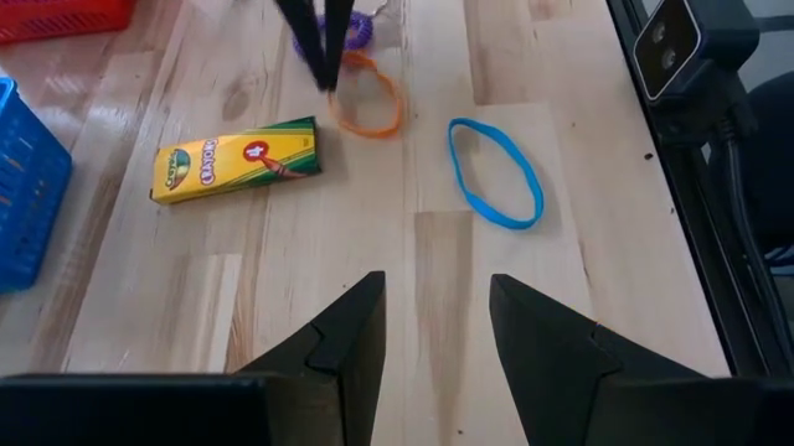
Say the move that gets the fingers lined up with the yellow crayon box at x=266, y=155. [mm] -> Left by 87 mm / up by 15 mm
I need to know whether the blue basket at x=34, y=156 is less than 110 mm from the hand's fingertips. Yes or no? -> No
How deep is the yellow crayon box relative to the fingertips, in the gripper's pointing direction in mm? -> 133 mm
